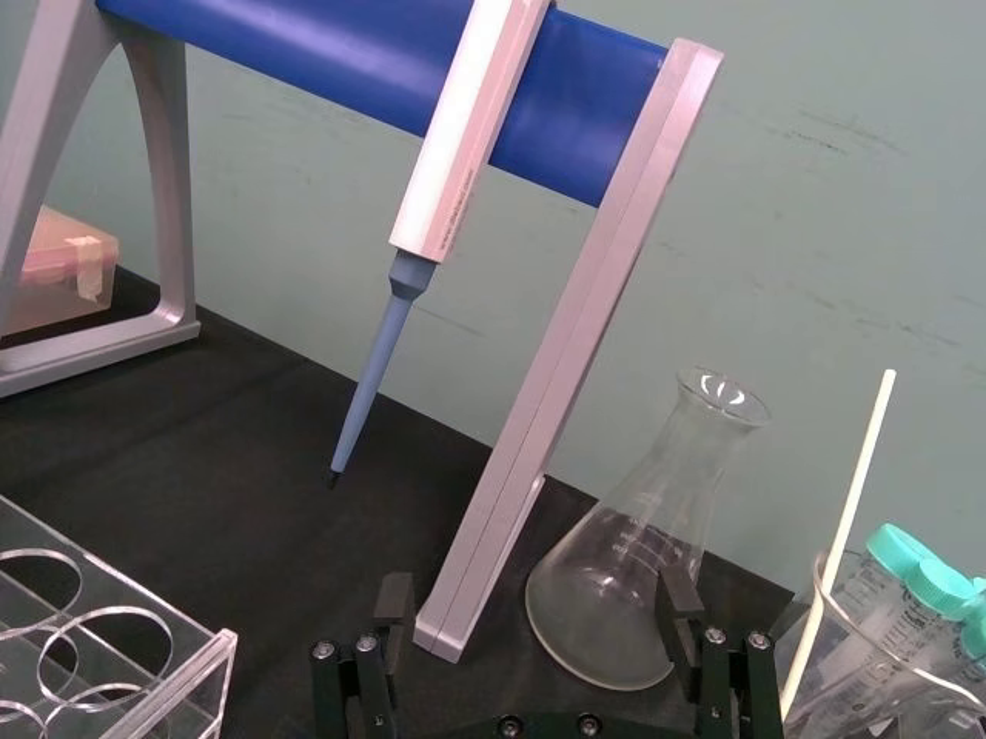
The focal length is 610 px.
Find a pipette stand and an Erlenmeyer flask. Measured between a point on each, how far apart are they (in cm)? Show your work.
Pipette stand: at (512, 481), depth ≈ 25.7 cm
Erlenmeyer flask: at (590, 591), depth ≈ 27.5 cm
Offset in the image plane ≈ 6.5 cm
Depth offset = 27.5 - 25.7 = 1.8 cm
Total distance = sqrt(offset in the image plane^2 + depth offset^2) = sqrt(6.5^2 + 1.8^2) = 6.7 cm
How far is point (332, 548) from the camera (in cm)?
31.1
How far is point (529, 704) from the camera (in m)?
0.27
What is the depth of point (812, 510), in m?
0.63
